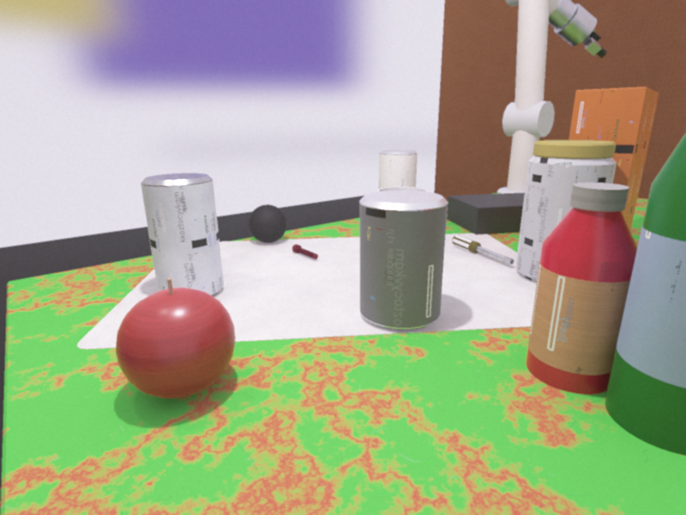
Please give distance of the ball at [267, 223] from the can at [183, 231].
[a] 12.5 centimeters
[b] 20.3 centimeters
b
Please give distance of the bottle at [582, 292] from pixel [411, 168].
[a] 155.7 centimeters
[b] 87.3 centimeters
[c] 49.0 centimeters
c
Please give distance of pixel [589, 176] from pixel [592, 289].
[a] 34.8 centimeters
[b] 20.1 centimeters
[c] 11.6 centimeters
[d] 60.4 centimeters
b
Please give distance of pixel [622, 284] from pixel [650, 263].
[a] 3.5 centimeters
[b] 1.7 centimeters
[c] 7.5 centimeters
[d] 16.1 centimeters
a
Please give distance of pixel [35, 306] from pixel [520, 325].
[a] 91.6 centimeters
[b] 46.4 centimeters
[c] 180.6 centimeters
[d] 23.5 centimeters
b
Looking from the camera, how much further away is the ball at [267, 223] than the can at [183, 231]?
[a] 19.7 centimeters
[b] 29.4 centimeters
a
